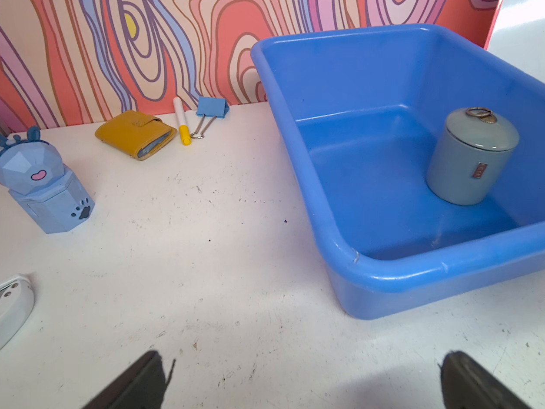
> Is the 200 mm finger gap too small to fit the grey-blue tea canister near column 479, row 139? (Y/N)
N
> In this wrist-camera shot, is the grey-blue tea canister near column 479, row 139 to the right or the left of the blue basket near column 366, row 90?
right
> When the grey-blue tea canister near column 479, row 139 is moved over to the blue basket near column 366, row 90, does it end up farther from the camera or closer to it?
farther
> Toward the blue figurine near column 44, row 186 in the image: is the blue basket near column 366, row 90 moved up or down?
down
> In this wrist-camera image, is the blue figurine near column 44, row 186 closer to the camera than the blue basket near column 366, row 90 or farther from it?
closer
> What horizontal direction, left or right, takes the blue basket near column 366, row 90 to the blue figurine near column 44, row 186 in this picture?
left
